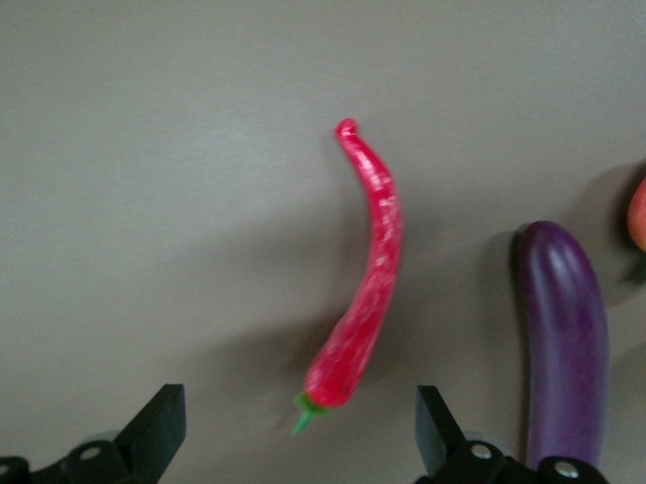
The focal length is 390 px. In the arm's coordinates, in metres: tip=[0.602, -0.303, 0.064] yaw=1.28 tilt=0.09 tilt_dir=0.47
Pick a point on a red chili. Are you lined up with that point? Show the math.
Red chili: pixel (337, 368)
Spot straight below the gripper: (301, 332)
Offset right in the picture ≈ 0.019 m
Offset up in the picture ≈ -0.010 m
Picture right, in the arm's axes = (cos(yaw), sin(yaw)) = (cos(1.28), sin(1.28)) = (0.287, 0.958)
Picture up, in the arm's axes = (-sin(yaw), cos(yaw)) = (-0.958, 0.287)
Move = offset right × picture right + offset up × picture up = 0.019 × (0.287, 0.958) + (-0.010) × (-0.958, 0.287) = (0.015, 0.015) m
Target = tip + move = (0.602, -0.303) + (0.015, 0.015) = (0.617, -0.288) m
Distance to move = √(0.015² + 0.015²) = 0.021 m
Lined up (within 0.02 m)? 0.021 ≥ 0.02, so no
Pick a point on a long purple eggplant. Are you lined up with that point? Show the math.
Long purple eggplant: pixel (561, 294)
Spot straight below the gripper: (301, 332)
Offset right in the picture ≈ 0.143 m
Offset up in the picture ≈ 0.025 m
Picture right, in the arm's axes = (cos(yaw), sin(yaw)) = (cos(1.28), sin(1.28)) = (0.287, 0.958)
Picture up, in the arm's axes = (-sin(yaw), cos(yaw)) = (-0.958, 0.287)
Move = offset right × picture right + offset up × picture up = 0.143 × (0.287, 0.958) + 0.025 × (-0.958, 0.287) = (0.017, 0.144) m
Target = tip + move = (0.602, -0.303) + (0.017, 0.144) = (0.619, -0.159) m
Distance to move = √(0.017² + 0.144²) = 0.145 m
Lined up (within 0.02 m)? 0.145 ≥ 0.02, so no
